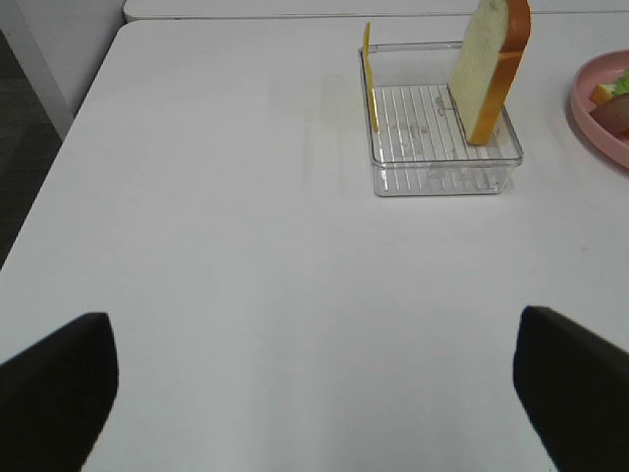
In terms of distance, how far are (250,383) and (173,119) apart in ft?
1.042

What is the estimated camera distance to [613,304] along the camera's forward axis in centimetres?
40.1

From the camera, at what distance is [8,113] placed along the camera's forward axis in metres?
1.674

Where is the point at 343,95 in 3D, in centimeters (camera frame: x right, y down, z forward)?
(3.4, -16.3, 57.1)

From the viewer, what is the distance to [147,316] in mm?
401

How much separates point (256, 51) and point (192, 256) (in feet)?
1.050

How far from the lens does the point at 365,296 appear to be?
40.8cm

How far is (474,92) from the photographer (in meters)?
0.494

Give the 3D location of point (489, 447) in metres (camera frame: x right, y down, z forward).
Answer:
(0.115, 0.139, 0.338)

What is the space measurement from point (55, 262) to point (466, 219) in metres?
0.365

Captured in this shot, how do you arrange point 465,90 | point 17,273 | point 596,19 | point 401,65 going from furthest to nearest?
point 596,19, point 401,65, point 465,90, point 17,273

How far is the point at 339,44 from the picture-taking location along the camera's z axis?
2.086 ft

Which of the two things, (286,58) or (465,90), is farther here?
(286,58)

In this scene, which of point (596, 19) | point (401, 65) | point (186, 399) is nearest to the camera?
point (186, 399)

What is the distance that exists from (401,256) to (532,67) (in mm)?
336

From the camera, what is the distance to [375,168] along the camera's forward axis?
1.495 feet

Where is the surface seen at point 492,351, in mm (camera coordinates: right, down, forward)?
(133, 86, 378)

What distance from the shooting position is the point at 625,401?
85 millimetres

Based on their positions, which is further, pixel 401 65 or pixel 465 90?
pixel 401 65

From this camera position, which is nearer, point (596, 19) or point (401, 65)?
point (401, 65)

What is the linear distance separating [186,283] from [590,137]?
1.376 feet

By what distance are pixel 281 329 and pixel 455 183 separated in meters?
0.214

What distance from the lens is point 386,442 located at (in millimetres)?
340
